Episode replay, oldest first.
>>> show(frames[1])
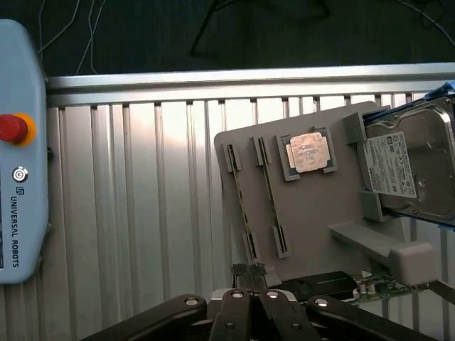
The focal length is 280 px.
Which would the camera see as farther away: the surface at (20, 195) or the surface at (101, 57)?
the surface at (101, 57)

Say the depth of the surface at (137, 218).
34.7 centimeters

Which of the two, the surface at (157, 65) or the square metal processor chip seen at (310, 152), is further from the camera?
the surface at (157, 65)

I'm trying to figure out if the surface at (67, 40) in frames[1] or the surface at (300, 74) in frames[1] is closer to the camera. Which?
the surface at (300, 74) in frames[1]

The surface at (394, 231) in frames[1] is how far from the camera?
34.8 centimeters

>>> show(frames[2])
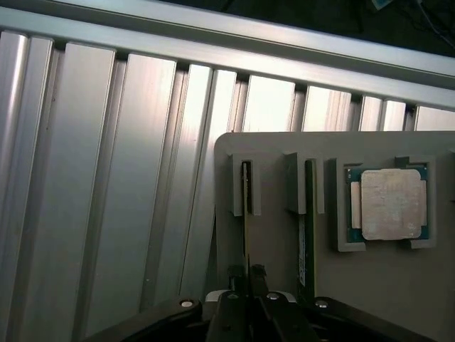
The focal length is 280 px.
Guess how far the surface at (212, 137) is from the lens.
18.3 centimeters

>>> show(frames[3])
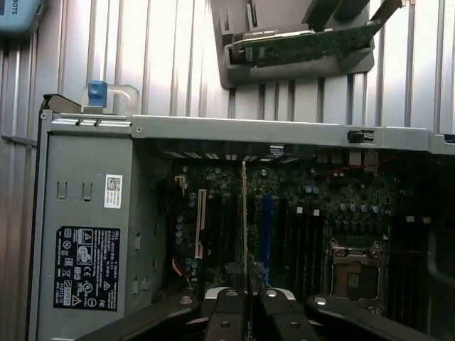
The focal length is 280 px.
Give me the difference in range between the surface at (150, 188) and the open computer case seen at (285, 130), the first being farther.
6.2 centimeters

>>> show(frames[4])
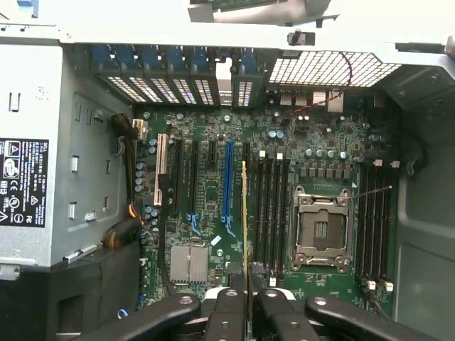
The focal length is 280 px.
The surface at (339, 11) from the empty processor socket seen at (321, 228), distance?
28.0 centimeters

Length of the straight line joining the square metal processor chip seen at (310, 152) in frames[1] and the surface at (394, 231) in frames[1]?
14.9 centimeters

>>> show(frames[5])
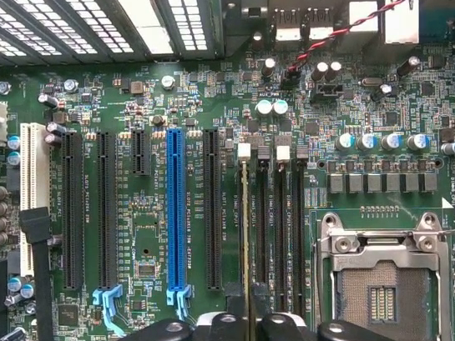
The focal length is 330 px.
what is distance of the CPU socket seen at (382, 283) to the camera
18.3 centimeters

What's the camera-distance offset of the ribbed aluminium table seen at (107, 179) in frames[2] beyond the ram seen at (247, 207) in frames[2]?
2.8 centimeters

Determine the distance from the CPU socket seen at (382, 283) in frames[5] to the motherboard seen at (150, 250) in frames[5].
13.3 centimeters

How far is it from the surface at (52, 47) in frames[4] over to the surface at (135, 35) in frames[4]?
6.4 centimeters

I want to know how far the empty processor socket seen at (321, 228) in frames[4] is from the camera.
33.8 centimeters

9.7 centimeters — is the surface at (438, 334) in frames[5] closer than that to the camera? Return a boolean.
false

